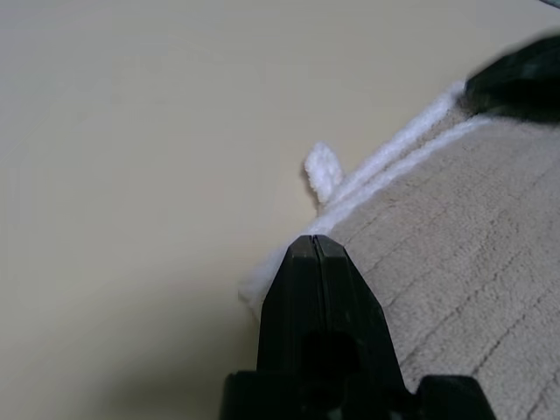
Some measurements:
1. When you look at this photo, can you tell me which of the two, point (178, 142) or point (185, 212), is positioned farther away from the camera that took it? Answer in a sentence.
The farther one is point (178, 142).
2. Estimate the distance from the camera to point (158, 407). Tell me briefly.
Roughly 11.4 cm.
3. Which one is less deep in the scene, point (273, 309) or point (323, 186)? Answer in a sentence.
Pretty sure it's point (273, 309).
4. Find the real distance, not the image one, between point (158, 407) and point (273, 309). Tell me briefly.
Approximately 5.1 cm.
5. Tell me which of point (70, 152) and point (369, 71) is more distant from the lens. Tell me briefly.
Probably point (369, 71).
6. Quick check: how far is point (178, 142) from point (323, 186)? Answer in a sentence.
The distance is about 8.5 cm.
